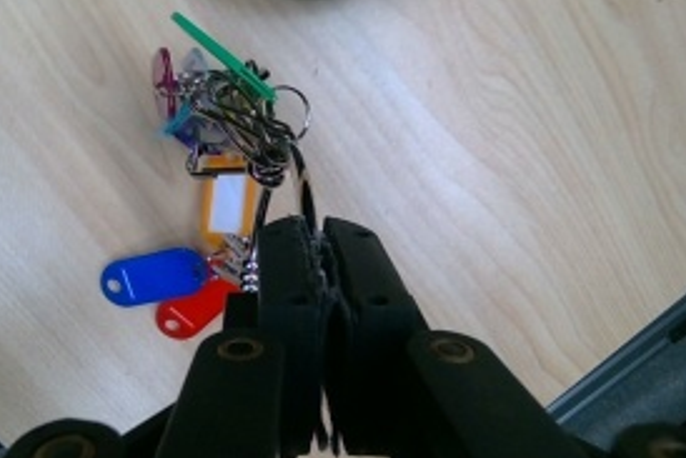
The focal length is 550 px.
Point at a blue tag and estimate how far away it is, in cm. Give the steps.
Pixel: (163, 276)
Edges: (101, 288), (206, 266)
Size in the image = √((206 - 101)² + (288 - 266)²) = 107 px
Physical size ≈ 4.6 cm
Distance from the camera = focal length · physical size / size in the image = 550 · 4.6 / 107 = 23.6 cm
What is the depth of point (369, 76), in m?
0.249
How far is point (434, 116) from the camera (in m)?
0.260
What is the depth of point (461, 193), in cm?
27.2
